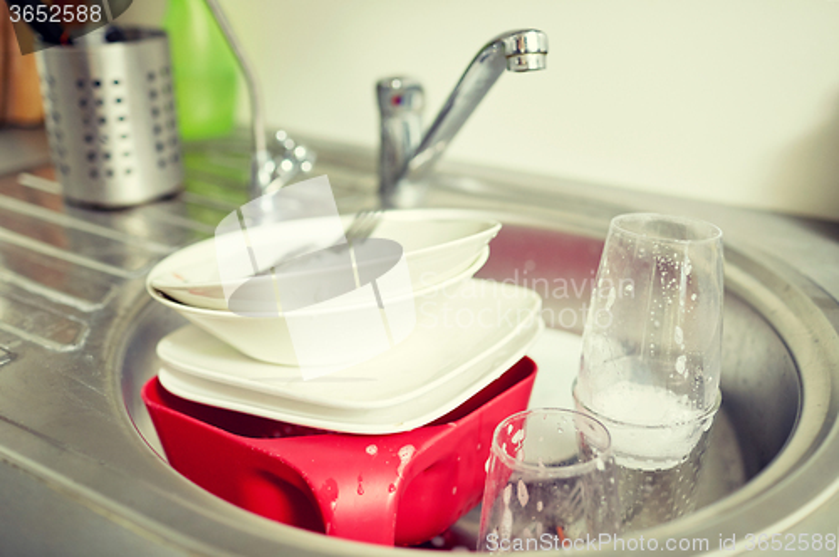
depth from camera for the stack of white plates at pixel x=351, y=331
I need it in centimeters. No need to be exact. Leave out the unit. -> 54
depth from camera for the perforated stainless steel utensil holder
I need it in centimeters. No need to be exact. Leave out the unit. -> 81
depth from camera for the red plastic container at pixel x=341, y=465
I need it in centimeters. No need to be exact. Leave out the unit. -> 50
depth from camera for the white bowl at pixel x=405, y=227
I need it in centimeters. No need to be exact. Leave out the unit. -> 65
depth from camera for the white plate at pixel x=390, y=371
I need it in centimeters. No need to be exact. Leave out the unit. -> 54
